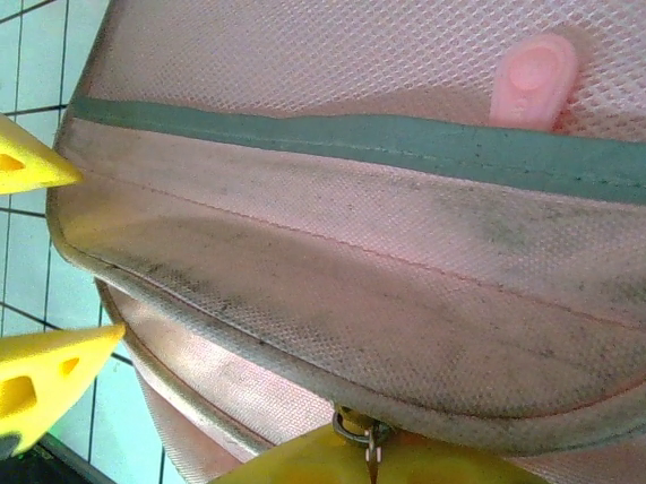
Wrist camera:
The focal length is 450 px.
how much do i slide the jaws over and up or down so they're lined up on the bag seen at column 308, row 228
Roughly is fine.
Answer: left by 1 cm; up by 4 cm
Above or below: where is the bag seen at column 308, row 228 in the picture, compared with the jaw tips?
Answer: above
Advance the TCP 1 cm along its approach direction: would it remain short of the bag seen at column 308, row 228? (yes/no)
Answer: yes
